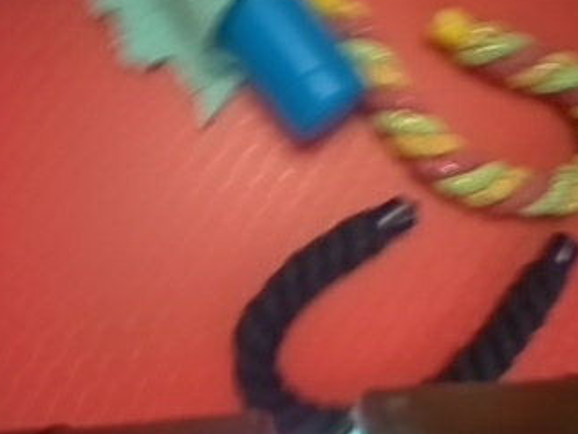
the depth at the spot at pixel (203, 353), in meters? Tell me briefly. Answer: About 0.220 m.
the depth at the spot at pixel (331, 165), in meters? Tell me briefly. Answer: About 0.227 m.
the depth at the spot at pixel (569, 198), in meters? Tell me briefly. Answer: About 0.209 m.
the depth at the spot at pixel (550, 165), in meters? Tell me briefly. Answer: About 0.228 m.
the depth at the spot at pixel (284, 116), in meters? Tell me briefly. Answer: About 0.207 m.
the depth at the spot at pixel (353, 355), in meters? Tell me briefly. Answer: About 0.220 m.
